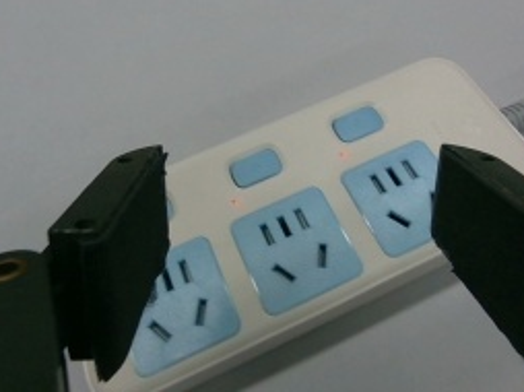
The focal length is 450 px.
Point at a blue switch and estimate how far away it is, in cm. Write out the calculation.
Location: (256, 168)
Edges: (231, 177), (277, 158)
Size in the image = sqrt((277 - 231)^2 + (177 - 158)^2) = 50 px
Physical size: about 1.8 cm
Depth = focal length * physical size / size in the image = 450 * 1.8 / 50 = 16.2 cm
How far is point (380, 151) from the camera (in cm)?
16.2
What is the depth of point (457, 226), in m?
0.09
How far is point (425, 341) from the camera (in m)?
0.16
